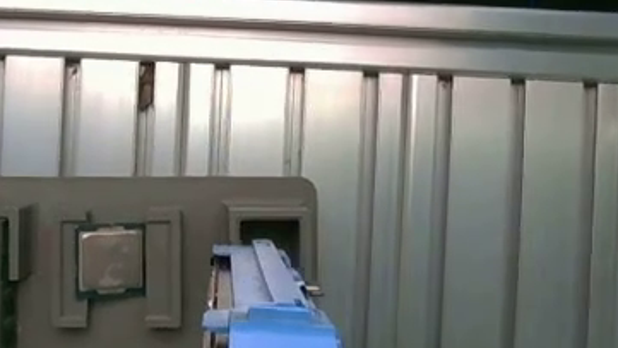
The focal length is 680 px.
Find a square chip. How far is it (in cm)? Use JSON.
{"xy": [108, 261], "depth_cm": 34.4}
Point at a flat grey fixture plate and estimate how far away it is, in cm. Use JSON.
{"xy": [16, 206], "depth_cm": 33.4}
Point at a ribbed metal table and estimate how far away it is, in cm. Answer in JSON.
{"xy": [531, 247], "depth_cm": 36.5}
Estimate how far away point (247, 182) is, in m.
0.357
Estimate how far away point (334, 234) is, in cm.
36.4
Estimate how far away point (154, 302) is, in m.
0.344
